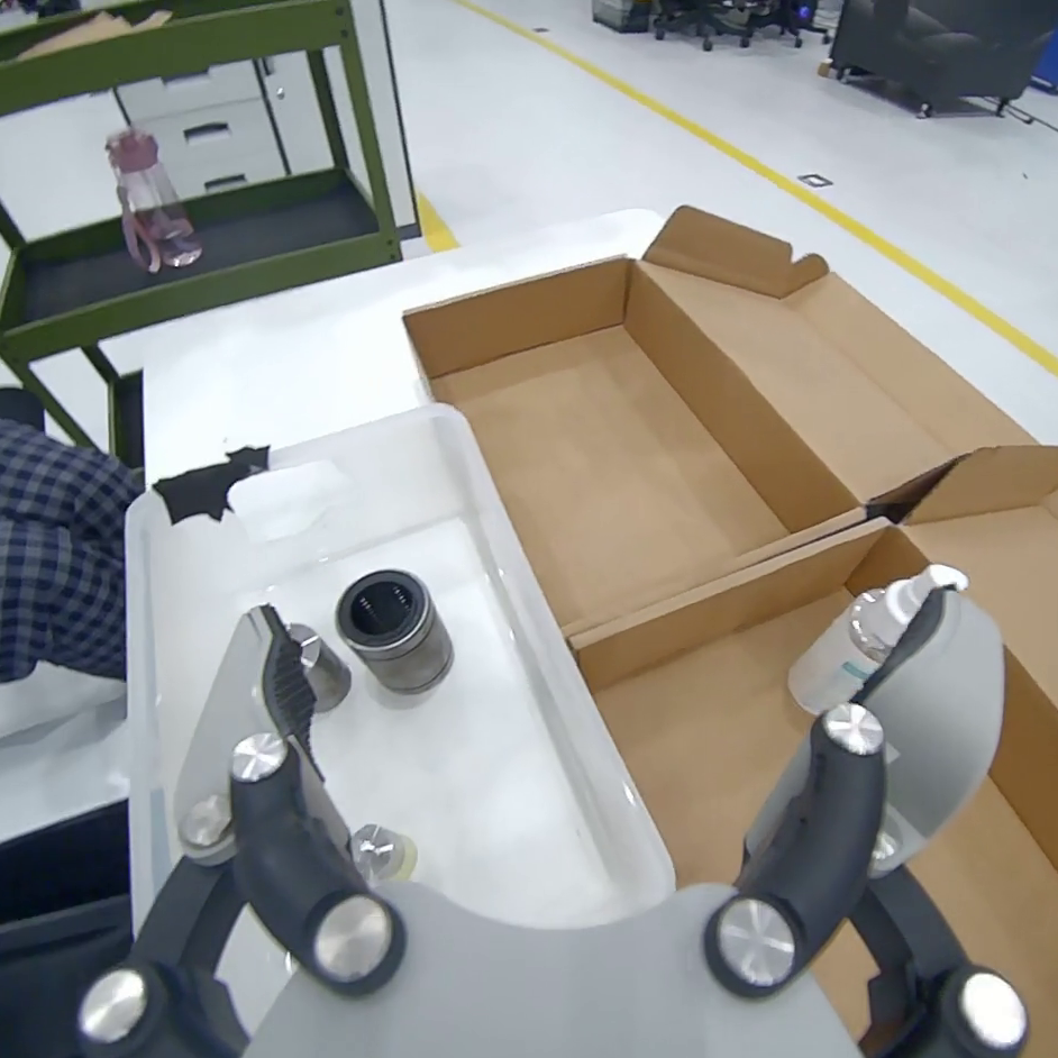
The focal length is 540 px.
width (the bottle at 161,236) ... 9.3 centimetres
